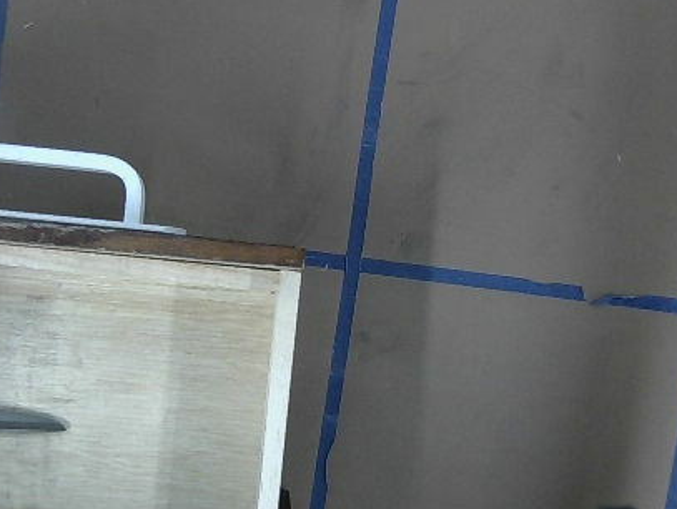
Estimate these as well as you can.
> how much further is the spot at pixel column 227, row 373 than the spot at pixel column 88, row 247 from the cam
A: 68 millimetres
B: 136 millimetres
A
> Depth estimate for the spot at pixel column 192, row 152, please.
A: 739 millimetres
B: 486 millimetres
B
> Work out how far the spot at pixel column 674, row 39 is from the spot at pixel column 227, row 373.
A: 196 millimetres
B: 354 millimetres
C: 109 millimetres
B
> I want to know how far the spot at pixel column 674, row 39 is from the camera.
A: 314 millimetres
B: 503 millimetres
B
